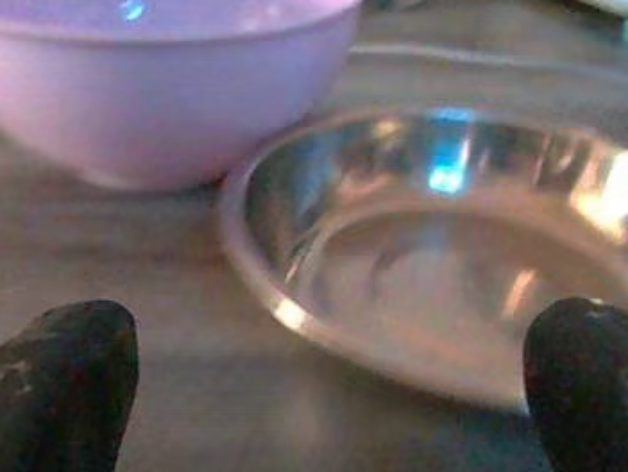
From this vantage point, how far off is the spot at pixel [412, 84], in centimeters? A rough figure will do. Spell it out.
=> thirty-eight centimetres
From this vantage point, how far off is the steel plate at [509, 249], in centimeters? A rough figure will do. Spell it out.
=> twenty-four centimetres
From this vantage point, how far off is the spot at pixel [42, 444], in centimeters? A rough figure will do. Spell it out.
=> seven centimetres
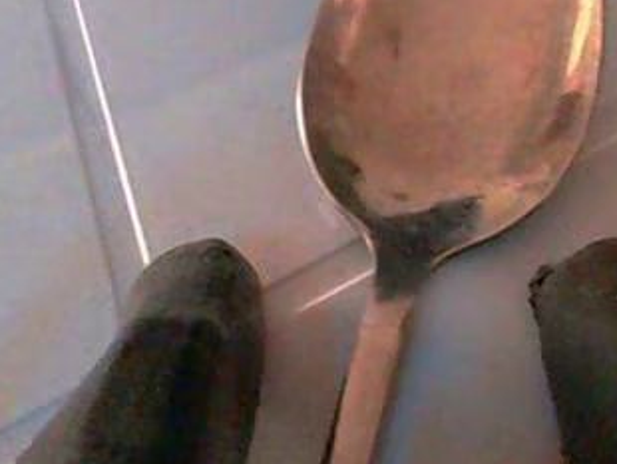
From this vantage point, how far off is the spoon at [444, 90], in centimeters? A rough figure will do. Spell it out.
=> eleven centimetres
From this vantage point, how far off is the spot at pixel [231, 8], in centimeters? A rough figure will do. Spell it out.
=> thirteen centimetres
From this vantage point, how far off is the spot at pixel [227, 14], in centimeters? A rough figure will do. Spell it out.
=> thirteen centimetres
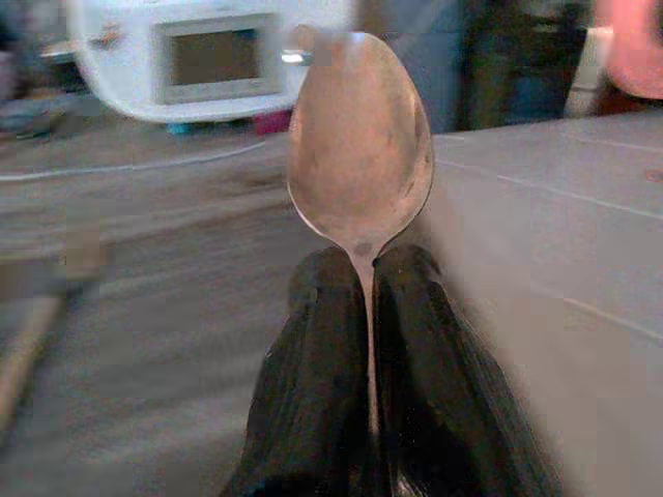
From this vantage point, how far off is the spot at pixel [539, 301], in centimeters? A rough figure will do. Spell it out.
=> twenty-one centimetres
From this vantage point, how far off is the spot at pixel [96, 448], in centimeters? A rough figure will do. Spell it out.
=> fifteen centimetres
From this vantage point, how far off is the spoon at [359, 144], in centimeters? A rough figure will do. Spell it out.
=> twelve centimetres
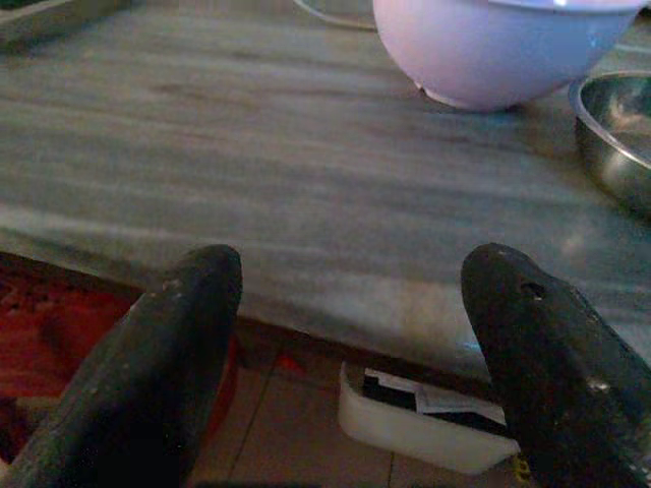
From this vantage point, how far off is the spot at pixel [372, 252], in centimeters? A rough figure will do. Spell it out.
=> sixteen centimetres
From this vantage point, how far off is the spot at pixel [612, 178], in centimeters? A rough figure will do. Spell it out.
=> eighteen centimetres
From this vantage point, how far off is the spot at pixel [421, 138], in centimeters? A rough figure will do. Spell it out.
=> twenty-three centimetres
